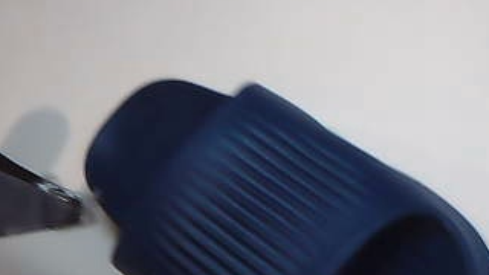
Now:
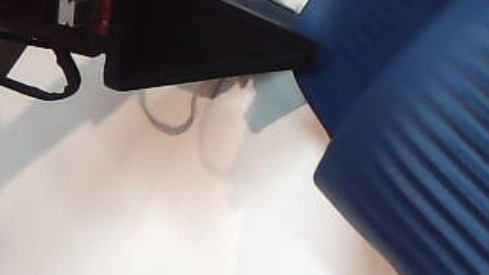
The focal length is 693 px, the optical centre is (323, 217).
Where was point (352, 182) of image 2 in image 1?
[140, 257]
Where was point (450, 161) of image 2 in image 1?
[202, 233]
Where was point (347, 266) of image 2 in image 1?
out of view
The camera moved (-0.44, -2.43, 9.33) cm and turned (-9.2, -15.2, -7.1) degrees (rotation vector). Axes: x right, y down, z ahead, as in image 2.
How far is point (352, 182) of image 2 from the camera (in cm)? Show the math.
Same point in image 1: (140, 257)
Lens distortion: small
With the camera's turn undone = (140, 257) rotated by (9.2, 15.2, 7.1) degrees = (331, 134)
Shift in y = 134 - 182 = -48 px
Pixels from centre = 134 - 217 = -83 px
Depth = (focal length × move down - pixels from centre × move ahead) / shift = (693 × (-2.43) - (-83) × 9.33) / (-48) = (-1683.99 - (-774.39)) / (-48) = -909.6 / (-48) = 18.9 cm
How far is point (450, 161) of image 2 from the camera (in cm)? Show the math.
Same point in image 1: (202, 233)
Lens distortion: small
With the camera's turn undone = (202, 233) rotated by (9.2, 15.2, 7.1) degrees = (393, 117)
Shift in x = 393 - 450 = -57 px
Pixels from centre = 393 - 323 = 70 px
Depth = (focal length × move right - pixels from centre × move ahead) / shift = (693 × (-0.44) - 70 × 9.33) / (-57) = (-304.92 - 653.1) / (-57) = -958.02 / (-57) = 16.8 cm
